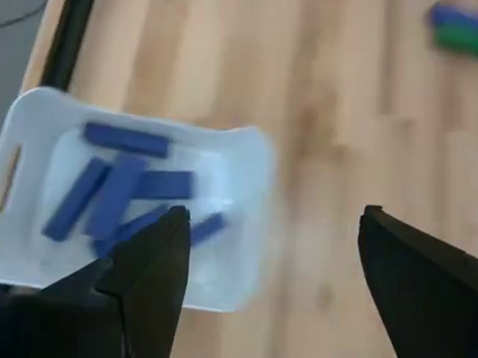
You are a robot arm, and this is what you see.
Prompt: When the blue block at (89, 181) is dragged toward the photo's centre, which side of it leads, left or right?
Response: right

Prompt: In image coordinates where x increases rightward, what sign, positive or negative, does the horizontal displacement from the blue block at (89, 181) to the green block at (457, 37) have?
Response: positive

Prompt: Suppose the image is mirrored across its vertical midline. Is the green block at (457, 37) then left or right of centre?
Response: left

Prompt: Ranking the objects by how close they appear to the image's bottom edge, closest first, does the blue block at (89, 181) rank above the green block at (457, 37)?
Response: yes

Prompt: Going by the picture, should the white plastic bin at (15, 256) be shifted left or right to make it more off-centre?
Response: left

